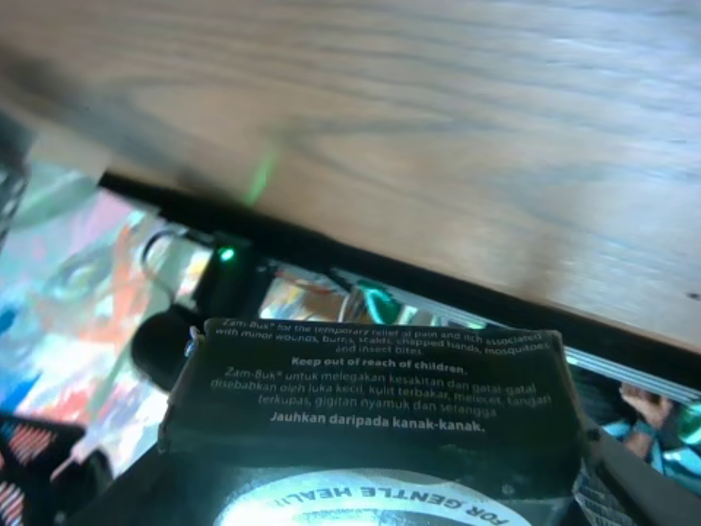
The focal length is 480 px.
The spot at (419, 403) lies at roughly 2.8 inches from the camera.
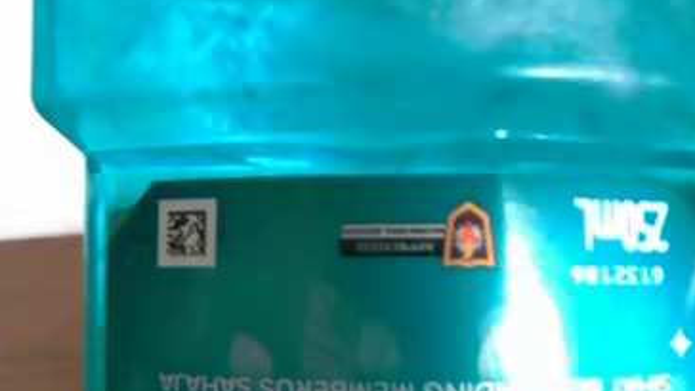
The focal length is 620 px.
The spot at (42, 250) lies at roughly 23.9 inches from the camera.
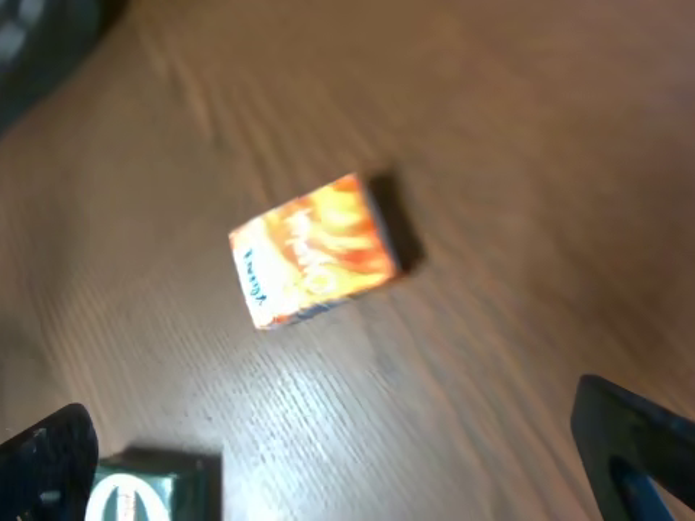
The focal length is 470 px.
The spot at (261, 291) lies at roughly 8.7 inches from the camera.
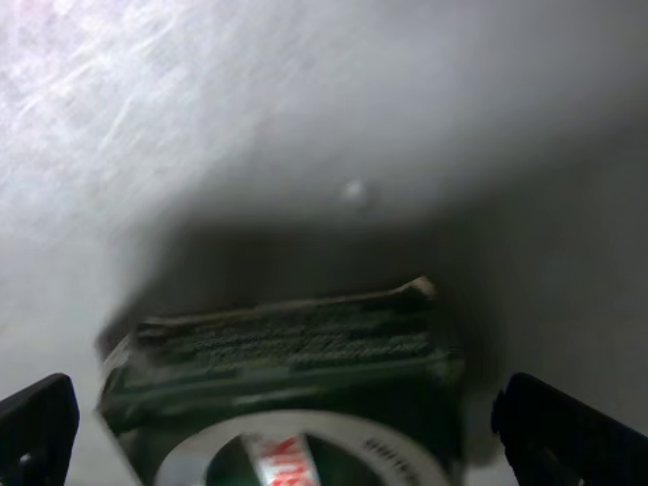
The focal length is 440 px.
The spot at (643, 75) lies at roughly 2.8 inches from the camera.
